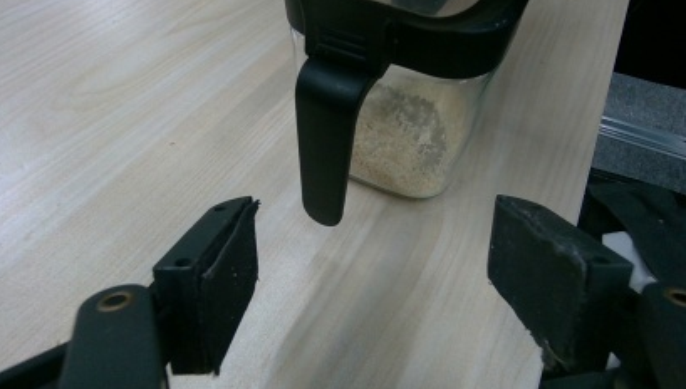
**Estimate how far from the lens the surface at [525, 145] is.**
Around 183mm.

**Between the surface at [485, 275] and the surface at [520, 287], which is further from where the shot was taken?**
Looks like the surface at [485, 275].

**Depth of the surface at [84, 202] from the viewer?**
Around 161mm.

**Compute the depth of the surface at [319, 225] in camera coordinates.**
Close to 156mm.

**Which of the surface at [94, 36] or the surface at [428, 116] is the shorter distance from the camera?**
Going with the surface at [428, 116].

